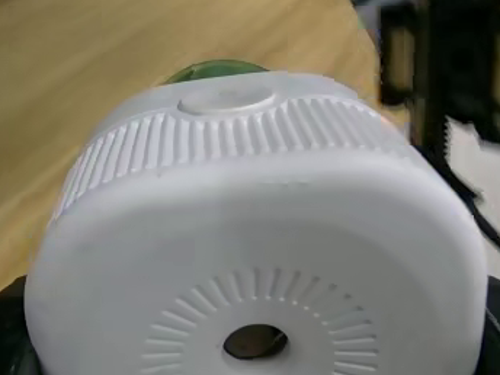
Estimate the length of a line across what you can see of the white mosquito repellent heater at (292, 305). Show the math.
Actual span ≈ 5.5 cm
Edges: (39, 251), (479, 346)
Span in the image = √((479 - 39)² + (346 - 251)²) = 450 px
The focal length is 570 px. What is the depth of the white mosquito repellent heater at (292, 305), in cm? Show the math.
Depth = focal length · actual span / span in the image = 570 · 5.5 / 450 = 7.0 cm
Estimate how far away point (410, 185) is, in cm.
6.3
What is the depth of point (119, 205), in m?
0.064
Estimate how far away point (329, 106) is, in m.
0.075
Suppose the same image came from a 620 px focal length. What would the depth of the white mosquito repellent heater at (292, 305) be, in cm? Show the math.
Depth = focal length · actual span / span in the image = 620 · 5.5 / 450 = 7.6 cm
